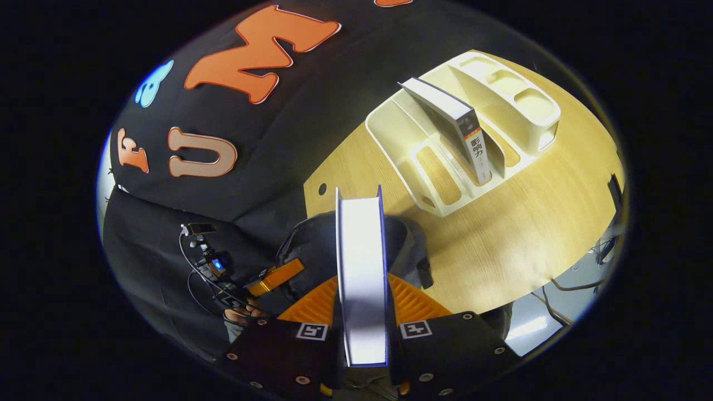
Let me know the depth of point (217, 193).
64.2 cm

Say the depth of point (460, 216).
33.8 cm

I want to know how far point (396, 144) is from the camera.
40.2 cm

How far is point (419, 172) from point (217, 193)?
83.8 cm

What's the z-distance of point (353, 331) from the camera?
10.2 cm

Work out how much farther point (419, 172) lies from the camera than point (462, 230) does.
9.6 cm

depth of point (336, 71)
37.8 cm

